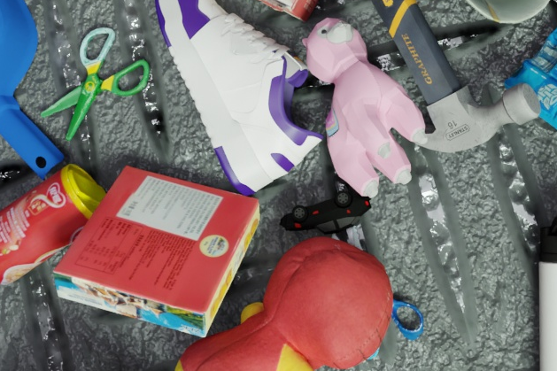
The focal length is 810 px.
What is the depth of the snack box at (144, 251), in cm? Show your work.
Edges: (77, 234), (234, 277)
Actual size parallel to the image plane ≈ 15.3 cm
Apparent size = √((234 - 77)² + (277 - 234)²) = 163 px
Distance = focal length · actual size / apparent size = 810 · 15.3 / 163 = 76.0 cm
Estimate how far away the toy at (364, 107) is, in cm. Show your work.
Edges: (328, 17), (373, 198)
Actual size parallel to the image plane ≈ 17.6 cm
Apparent size = √((373 - 328)² + (198 - 17)²) = 187 px
Distance = focal length · actual size / apparent size = 810 · 17.6 / 187 = 76.2 cm
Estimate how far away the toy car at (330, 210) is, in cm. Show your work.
Edges: (283, 228), (370, 199)
Actual size parallel to the image plane ≈ 8.9 cm
Apparent size = √((370 - 283)² + (228 - 199)²) = 92 px
Distance = focal length · actual size / apparent size = 810 · 8.9 / 92 = 78.4 cm
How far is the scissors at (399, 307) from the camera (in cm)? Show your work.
Edges: (349, 227), (390, 360)
Actual size parallel to the image plane ≈ 13.7 cm
Apparent size = √((390 - 349)² + (360 - 227)²) = 139 px
Distance = focal length · actual size / apparent size = 810 · 13.7 / 139 = 79.8 cm
